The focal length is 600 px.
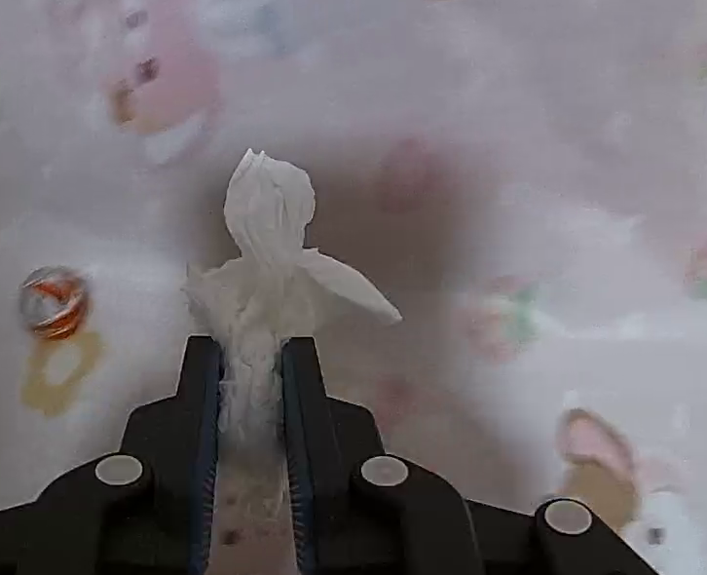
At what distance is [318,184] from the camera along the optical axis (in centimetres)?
16.8

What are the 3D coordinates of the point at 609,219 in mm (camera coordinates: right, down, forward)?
(79, -18, 171)

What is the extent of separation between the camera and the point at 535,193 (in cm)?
16.7

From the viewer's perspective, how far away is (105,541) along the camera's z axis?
6.6 centimetres

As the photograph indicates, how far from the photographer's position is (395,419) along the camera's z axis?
7.03 inches

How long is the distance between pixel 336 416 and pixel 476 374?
98mm

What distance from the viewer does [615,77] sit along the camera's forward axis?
0.447ft

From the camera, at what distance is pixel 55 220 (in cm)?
19.5

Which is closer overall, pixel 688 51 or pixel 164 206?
pixel 688 51

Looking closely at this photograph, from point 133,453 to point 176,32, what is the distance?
0.351 feet

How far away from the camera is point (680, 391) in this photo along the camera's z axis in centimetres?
18.5

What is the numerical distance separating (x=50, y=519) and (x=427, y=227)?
0.450ft

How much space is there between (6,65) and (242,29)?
0.085m

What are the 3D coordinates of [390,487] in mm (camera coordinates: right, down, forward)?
(6, 27, 78)

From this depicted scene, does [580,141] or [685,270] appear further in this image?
[685,270]

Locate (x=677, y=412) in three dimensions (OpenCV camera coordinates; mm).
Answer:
(111, 45, 181)

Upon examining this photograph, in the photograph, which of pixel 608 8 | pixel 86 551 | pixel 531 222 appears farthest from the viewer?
pixel 531 222

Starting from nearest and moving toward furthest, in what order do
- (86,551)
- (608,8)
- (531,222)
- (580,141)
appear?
1. (86,551)
2. (608,8)
3. (580,141)
4. (531,222)

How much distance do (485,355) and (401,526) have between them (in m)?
0.123

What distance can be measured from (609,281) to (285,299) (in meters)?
0.111

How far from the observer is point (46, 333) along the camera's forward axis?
7.30 inches

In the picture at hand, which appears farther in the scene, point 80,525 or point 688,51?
point 688,51

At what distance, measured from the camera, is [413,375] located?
7.35 inches
